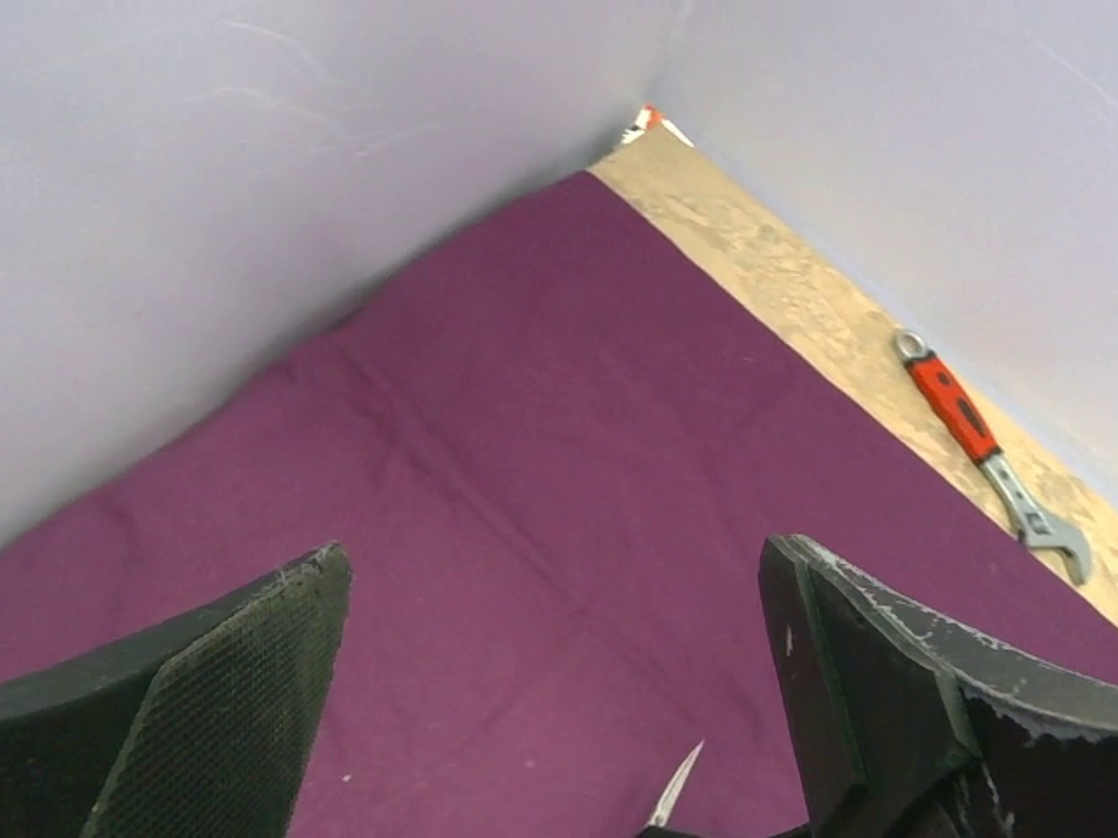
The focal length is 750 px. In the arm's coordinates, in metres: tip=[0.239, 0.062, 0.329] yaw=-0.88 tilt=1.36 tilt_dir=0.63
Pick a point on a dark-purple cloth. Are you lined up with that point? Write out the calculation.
Dark-purple cloth: at (551, 435)
Going straight down, the gripper lands at: (417, 738)
Offset right in the picture: about 0.067 m
Offset up in the picture: about 0.199 m
Picture right, in the arm's axes = (cos(yaw), sin(yaw)) = (cos(-0.88), sin(-0.88)) = (0.637, -0.771)
Picture up, in the arm's axes = (-sin(yaw), cos(yaw)) = (0.771, 0.637)
Move = offset right * picture right + offset up * picture up = 0.067 * (0.637, -0.771) + 0.199 * (0.771, 0.637) = (0.196, 0.075) m
New position = tip + move = (0.239, 0.062) + (0.196, 0.075) = (0.435, 0.137) m
Length of the move = sqrt(0.196^2 + 0.075^2) = 0.210 m
Lined up (within 0.02 m)? 0.210 >= 0.02, so no
